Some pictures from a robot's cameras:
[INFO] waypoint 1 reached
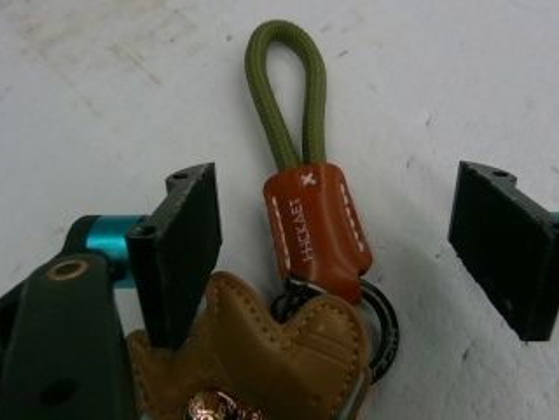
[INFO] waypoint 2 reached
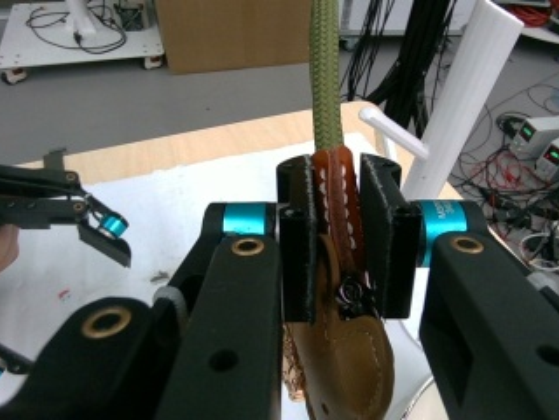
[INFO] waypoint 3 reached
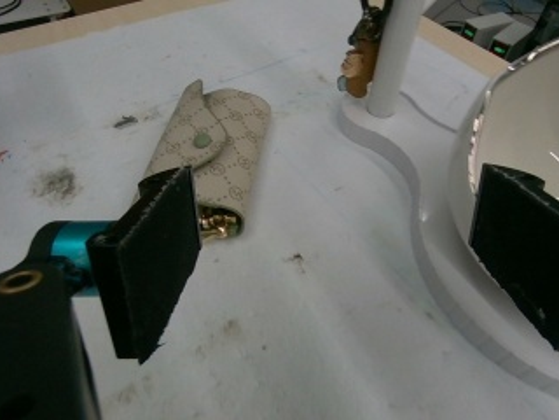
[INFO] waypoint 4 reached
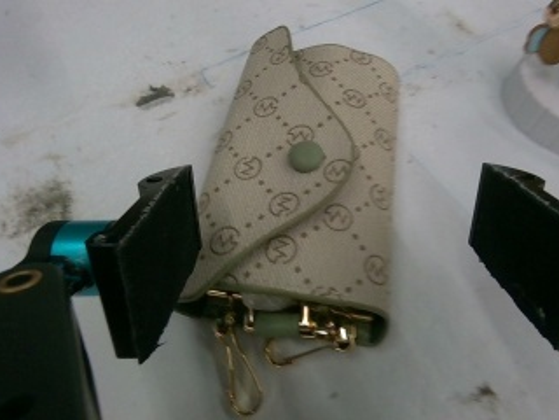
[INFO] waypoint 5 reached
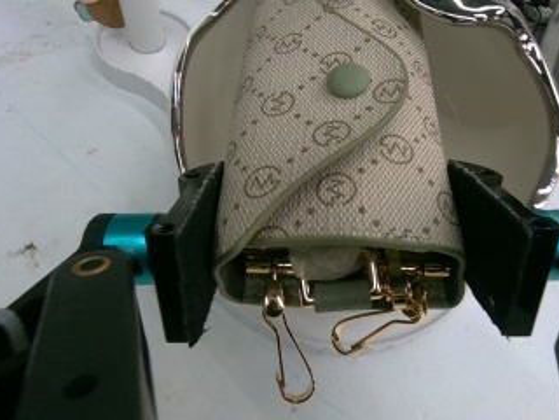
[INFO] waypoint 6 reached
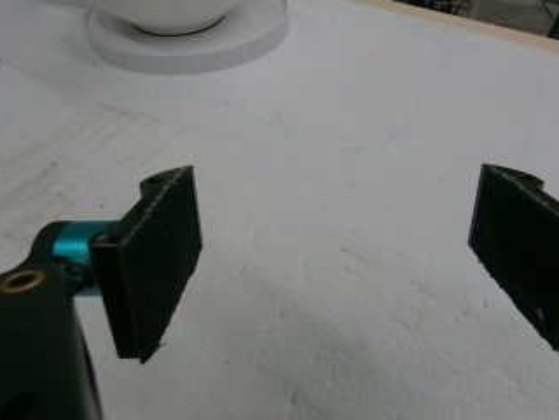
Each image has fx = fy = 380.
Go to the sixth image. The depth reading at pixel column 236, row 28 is 11.8 in.
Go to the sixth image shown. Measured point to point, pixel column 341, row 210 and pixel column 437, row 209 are 2.0 in apart.
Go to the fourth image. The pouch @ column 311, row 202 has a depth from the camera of 4.1 in.
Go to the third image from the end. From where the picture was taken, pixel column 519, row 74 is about 6.1 in away.
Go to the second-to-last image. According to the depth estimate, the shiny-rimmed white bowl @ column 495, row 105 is 4.7 in from the camera.
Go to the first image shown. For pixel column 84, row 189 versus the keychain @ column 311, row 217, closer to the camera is the keychain @ column 311, row 217.
